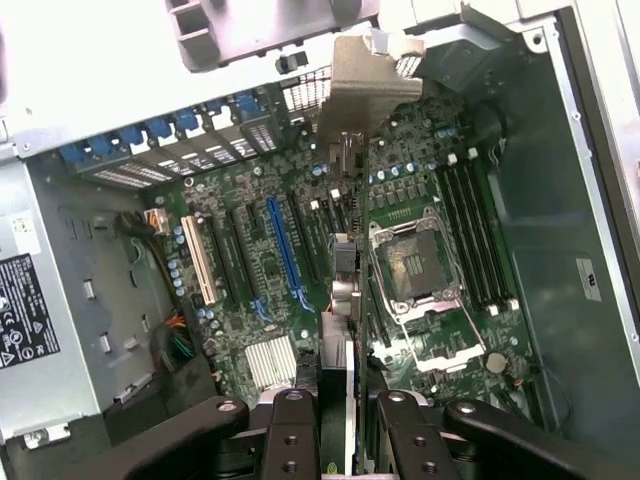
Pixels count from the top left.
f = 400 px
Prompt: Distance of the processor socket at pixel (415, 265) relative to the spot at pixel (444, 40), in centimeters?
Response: 20.2

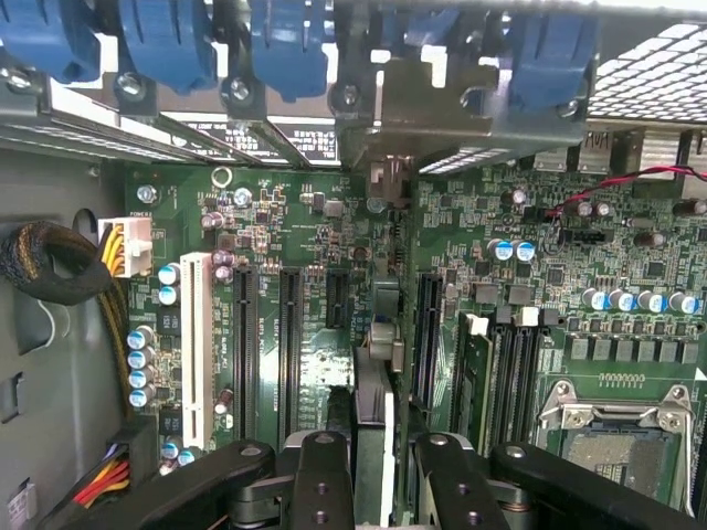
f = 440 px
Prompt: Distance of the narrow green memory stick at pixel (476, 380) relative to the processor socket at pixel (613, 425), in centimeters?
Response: 7.9

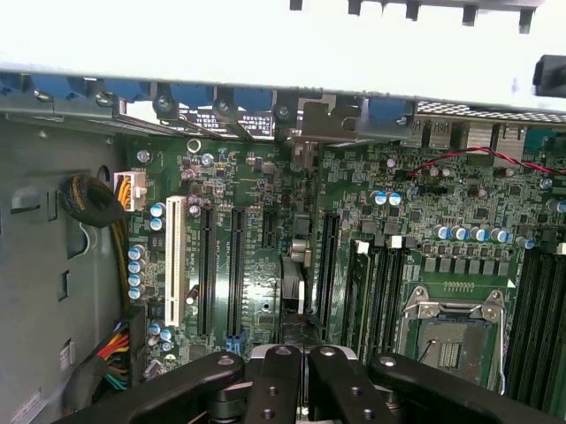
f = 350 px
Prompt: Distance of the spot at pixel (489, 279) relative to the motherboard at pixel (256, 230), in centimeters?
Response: 17.0

